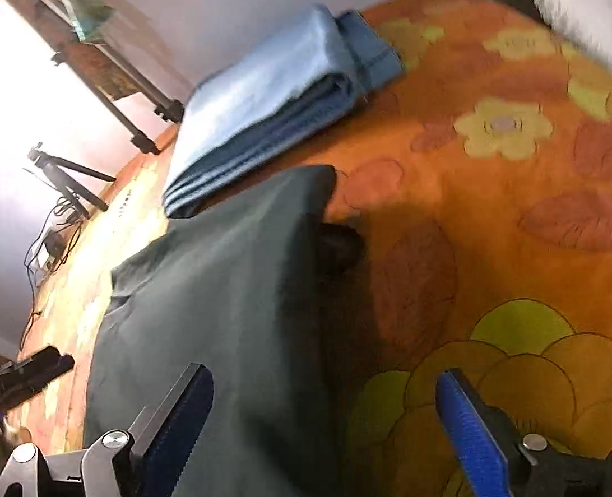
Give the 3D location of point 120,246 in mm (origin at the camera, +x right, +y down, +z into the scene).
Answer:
(-242, -8, 407)

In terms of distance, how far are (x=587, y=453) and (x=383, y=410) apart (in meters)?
0.092

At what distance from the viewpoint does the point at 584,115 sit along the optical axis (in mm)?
153

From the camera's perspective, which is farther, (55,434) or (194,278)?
(55,434)

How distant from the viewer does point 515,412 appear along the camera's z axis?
10.6 cm

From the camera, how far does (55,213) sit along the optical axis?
669mm

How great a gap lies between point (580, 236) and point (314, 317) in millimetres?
130

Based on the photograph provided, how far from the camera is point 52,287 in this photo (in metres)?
0.582

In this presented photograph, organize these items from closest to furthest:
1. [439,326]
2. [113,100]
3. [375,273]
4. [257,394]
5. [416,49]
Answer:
[257,394], [439,326], [375,273], [416,49], [113,100]

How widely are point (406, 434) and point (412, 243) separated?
0.095 meters

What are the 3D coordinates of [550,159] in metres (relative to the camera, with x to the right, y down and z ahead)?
(0.134, -0.054, 0.154)

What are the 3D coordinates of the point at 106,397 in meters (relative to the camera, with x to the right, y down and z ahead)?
(-0.143, 0.101, 0.199)

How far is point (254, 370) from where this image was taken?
0.409ft

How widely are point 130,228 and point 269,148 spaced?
25.0 centimetres

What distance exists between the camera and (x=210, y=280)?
16.9 centimetres

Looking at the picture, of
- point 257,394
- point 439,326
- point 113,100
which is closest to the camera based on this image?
point 257,394

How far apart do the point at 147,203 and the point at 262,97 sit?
0.733ft

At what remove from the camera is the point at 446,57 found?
9.93 inches

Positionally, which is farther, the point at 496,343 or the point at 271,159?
the point at 271,159

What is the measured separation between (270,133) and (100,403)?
9.59 inches

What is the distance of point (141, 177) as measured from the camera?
0.504m

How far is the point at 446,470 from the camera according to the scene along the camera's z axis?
0.355ft

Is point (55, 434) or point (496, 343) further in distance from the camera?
point (55, 434)
